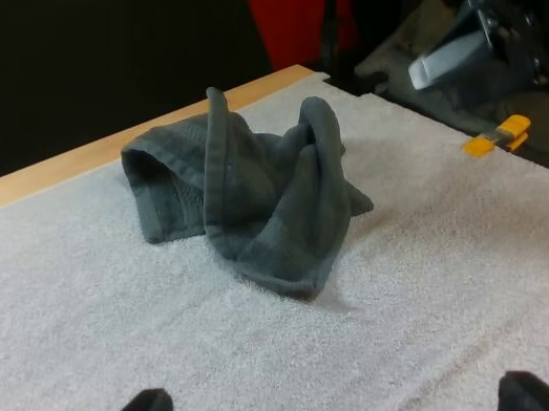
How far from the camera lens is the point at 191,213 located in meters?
0.61

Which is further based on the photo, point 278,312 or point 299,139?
point 299,139

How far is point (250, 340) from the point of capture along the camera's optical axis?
1.628 ft

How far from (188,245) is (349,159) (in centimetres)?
21.4

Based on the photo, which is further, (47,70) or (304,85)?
(47,70)

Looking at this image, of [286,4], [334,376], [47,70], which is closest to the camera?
[334,376]

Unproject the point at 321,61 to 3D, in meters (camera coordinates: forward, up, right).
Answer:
(1.620, 0.367, 0.120)

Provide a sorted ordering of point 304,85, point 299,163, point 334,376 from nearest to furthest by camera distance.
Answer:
point 334,376 < point 299,163 < point 304,85

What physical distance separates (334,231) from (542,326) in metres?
0.19

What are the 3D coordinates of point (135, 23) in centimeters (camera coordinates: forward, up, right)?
(123.0, 34.5, -26.1)

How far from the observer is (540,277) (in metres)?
0.54

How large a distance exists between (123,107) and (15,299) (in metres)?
0.78

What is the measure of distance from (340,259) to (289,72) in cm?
40.2

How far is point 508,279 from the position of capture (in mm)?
542

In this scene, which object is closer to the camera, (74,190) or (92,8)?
(74,190)

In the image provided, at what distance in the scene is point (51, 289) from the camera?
1.784ft

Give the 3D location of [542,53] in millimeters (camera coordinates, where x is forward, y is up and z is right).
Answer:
(394, 94, 167)

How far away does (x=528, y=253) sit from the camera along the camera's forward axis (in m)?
0.57

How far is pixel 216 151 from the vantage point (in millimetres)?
589

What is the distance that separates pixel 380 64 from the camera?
1.22 meters

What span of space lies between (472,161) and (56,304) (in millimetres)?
443

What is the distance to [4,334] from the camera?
50.4 centimetres

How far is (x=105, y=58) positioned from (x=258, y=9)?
40.8 centimetres
